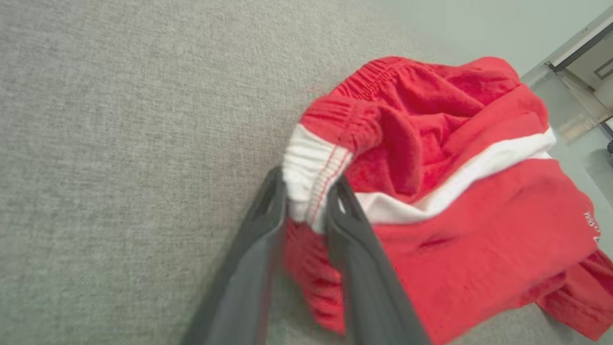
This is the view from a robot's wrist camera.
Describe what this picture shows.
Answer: A gripper's two dark fingers are at a crumpled red and white garment lying on a grey surface.
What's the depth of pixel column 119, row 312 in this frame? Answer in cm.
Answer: 8.9 cm
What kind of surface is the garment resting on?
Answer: A grey, fabric-like surface
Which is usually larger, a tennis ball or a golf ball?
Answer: A tennis ball
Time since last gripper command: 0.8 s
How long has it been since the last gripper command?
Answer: 0.8 s
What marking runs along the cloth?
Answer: A white stripe
